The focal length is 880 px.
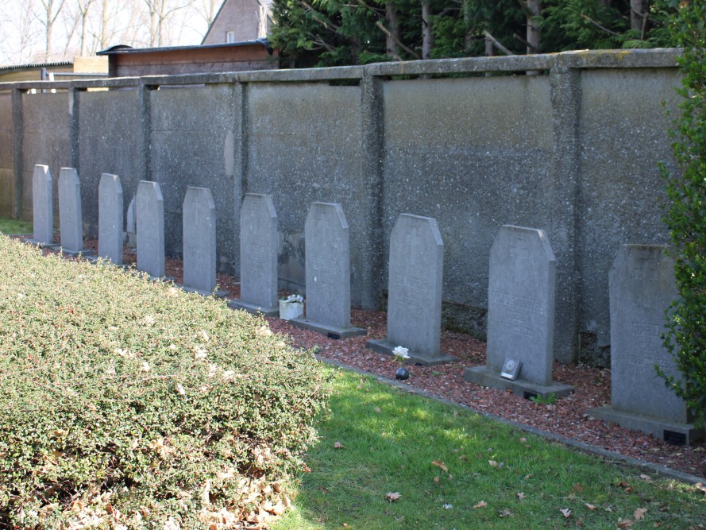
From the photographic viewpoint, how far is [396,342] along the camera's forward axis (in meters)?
8.23

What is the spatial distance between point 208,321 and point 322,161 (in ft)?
17.3

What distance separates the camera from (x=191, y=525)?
14.1ft

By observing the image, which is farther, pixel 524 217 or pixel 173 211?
pixel 173 211

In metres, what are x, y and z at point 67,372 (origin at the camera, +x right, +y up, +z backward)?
(-1.38, -0.52, -4.27)

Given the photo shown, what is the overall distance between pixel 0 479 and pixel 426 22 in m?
10.6

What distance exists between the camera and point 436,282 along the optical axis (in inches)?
302

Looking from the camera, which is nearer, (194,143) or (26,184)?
(194,143)

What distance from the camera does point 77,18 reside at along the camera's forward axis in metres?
57.8

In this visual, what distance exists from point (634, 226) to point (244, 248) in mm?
4550

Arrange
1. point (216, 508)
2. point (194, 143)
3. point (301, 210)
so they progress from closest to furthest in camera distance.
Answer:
point (216, 508)
point (301, 210)
point (194, 143)

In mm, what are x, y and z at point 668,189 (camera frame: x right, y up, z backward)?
(1971, 472, -5516)

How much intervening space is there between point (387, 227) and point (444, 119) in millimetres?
1453

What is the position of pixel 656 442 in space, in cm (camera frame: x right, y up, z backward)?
(205, -120, -597)

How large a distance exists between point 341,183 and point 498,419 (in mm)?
4492

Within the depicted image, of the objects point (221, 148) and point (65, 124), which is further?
point (65, 124)

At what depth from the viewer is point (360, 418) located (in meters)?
6.36

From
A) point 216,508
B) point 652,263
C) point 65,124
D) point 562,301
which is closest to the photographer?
point 216,508

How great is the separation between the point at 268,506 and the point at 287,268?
6534 mm

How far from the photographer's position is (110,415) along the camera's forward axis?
3950 mm

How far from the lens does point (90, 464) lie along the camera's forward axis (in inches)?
154

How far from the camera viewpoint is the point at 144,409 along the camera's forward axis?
4102 millimetres

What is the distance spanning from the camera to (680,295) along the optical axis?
5.61 m
